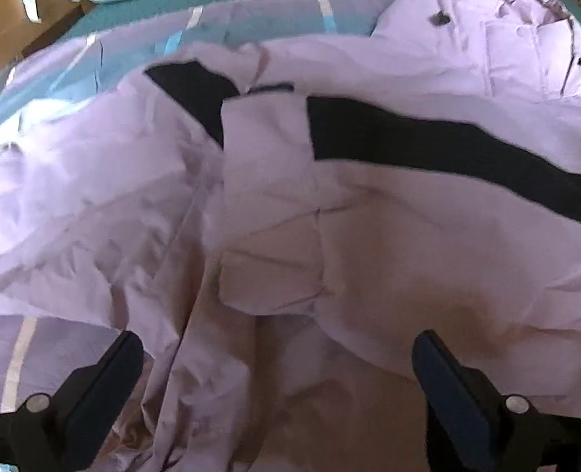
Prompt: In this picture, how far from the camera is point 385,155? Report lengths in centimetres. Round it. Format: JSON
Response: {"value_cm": 14}

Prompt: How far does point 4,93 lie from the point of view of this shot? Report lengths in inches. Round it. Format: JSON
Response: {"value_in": 16}

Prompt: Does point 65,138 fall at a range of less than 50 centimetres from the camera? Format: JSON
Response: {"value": true}

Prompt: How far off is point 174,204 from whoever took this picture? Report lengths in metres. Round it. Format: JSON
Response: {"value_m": 0.17}

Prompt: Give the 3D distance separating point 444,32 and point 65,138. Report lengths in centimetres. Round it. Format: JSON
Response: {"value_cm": 36}

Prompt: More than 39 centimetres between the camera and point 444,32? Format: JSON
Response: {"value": false}

